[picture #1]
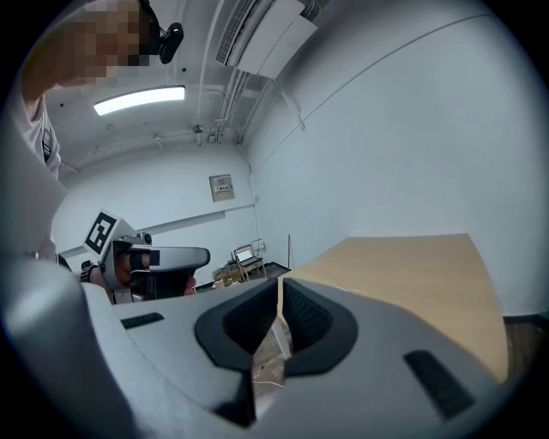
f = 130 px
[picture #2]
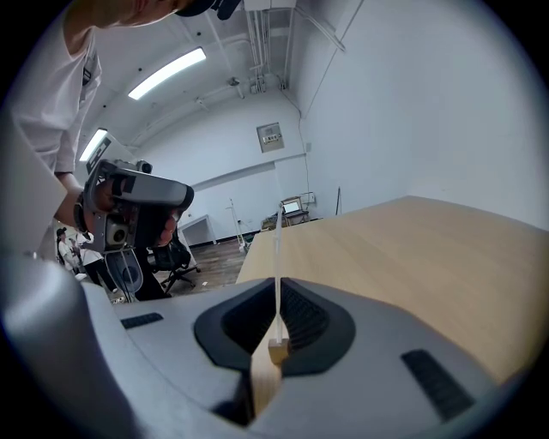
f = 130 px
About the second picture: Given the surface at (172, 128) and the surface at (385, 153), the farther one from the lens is the surface at (172, 128).
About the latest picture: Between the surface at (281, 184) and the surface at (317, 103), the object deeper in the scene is the surface at (281, 184).
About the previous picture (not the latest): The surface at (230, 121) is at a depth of 205 centimeters.
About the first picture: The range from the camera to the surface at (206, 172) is 238 centimeters.
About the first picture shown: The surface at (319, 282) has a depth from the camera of 59 centimeters.
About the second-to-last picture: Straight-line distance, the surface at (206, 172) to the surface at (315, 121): 222 centimeters.
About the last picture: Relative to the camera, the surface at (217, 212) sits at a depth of 277 centimeters.
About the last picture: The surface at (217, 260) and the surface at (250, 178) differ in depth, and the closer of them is the surface at (217, 260).
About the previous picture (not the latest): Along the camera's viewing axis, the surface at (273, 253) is 269 centimeters out.
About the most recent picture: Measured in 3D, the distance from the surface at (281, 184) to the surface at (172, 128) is 289 centimeters.
